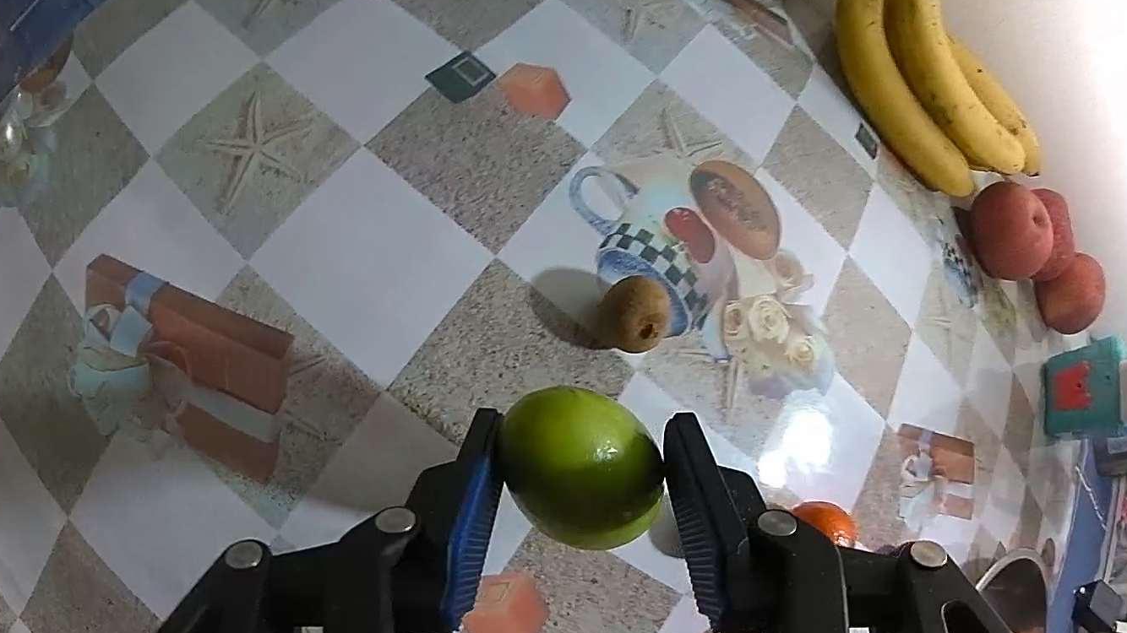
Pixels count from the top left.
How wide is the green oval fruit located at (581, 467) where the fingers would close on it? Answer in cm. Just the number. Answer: 3.3
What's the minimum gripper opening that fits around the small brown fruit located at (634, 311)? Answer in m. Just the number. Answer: 0.024
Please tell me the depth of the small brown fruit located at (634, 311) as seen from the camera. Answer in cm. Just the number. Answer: 17.1
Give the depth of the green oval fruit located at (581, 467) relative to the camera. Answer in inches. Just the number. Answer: 4.0
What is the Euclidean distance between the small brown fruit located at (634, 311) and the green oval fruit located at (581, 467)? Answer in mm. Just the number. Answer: 77
